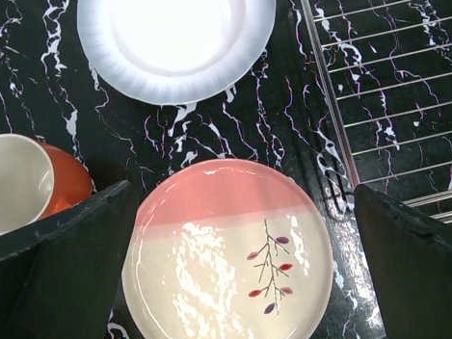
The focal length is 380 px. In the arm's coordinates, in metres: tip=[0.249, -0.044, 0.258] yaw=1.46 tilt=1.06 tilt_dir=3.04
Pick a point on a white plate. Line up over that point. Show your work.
White plate: at (175, 21)
Going straight down, the gripper lands at: (252, 204)
Offset right in the picture ~ -0.086 m
Offset up in the picture ~ 0.199 m
Picture right, in the arm's axes = (cos(yaw), sin(yaw)) = (cos(1.46), sin(1.46)) = (0.111, 0.994)
Picture up, in the arm's axes = (-sin(yaw), cos(yaw)) = (-0.994, 0.111)
Move = offset right * picture right + offset up * picture up = -0.086 * (0.111, 0.994) + 0.199 * (-0.994, 0.111) = (-0.207, -0.063) m
Goal = tip + move = (0.249, -0.044) + (-0.207, -0.063) = (0.042, -0.107) m
Distance to move = sqrt((-0.207)**2 + (-0.063)**2) = 0.216 m
Lined up to begin with (within 0.02 m)? 0.216 >= 0.02, so no
